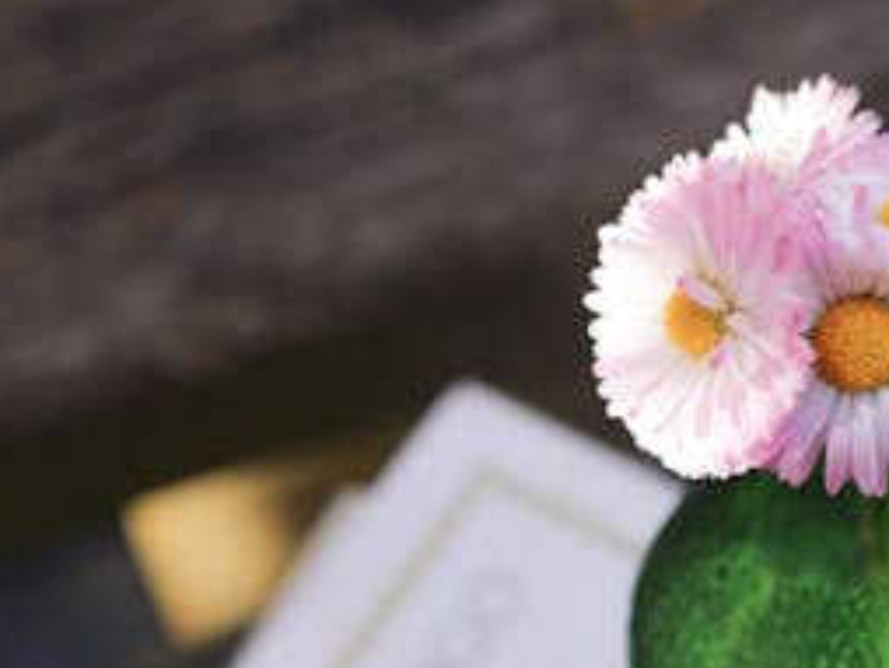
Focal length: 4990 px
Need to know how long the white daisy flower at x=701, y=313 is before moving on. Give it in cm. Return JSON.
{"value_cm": 3.8}
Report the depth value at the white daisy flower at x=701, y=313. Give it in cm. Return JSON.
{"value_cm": 58.8}
